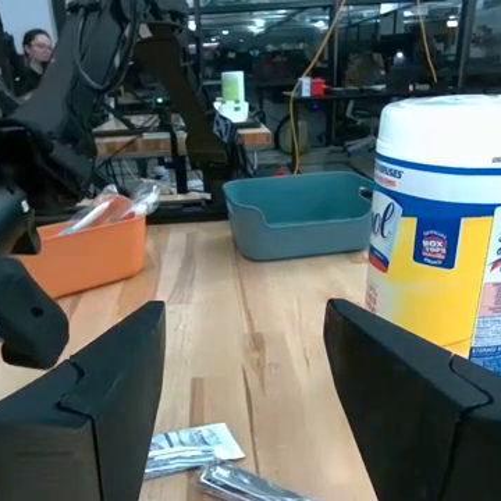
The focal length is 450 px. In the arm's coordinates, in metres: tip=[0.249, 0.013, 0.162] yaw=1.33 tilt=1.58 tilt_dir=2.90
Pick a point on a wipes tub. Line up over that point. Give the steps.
Wipes tub: pixel (472, 228)
Going straight down, the gripper lands: below the image
Offset right in the image: about 0.124 m
Offset up in the image: about 0.133 m
Image right, in the arm's axes = (cos(yaw), sin(yaw)) = (cos(1.33), sin(1.33)) = (0.238, 0.971)
Image up, in the arm's axes = (-sin(yaw), cos(yaw)) = (-0.971, 0.238)
Move = offset right * image right + offset up * image up = 0.124 * (0.238, 0.971) + 0.133 * (-0.971, 0.238) = (-0.100, 0.152) m
Target = tip + move = (0.249, 0.013) + (-0.100, 0.152) = (0.149, 0.165) m
Distance to move = sqrt((-0.100)^2 + 0.152^2) = 0.182 m
Lined up before moving (within 0.02 m)? 0.182 >= 0.02, so no
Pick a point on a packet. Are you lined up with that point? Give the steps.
Packet: pixel (185, 454)
Going straight down, the gripper lands: below the image
Offset right in the image: about -0.045 m
Offset up in the image: about 0.134 m
Image right, in the arm's axes = (cos(yaw), sin(yaw)) = (cos(1.33), sin(1.33)) = (0.238, 0.971)
Image up, in the arm's axes = (-sin(yaw), cos(yaw)) = (-0.971, 0.238)
Move = offset right * image right + offset up * image up = -0.045 * (0.238, 0.971) + 0.134 * (-0.971, 0.238) = (-0.141, -0.012) m
Target = tip + move = (0.249, 0.013) + (-0.141, -0.012) = (0.108, 0.001) m
Distance to move = sqrt((-0.141)^2 + (-0.012)^2) = 0.142 m
Lined up (within 0.02 m)? 0.142 >= 0.02, so no
